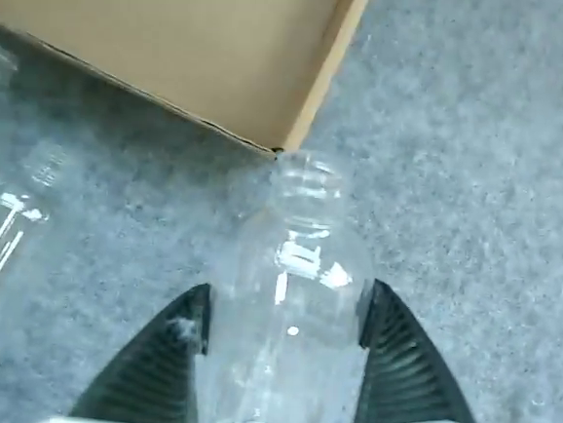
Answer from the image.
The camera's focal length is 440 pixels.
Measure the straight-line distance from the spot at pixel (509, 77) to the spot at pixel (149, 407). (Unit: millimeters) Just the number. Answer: 226
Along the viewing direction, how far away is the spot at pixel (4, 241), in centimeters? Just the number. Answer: 19.9
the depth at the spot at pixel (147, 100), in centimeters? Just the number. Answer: 20.4
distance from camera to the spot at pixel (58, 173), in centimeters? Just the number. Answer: 20.0
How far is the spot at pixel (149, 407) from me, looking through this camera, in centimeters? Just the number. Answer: 8.2
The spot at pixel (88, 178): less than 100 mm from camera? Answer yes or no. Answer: No
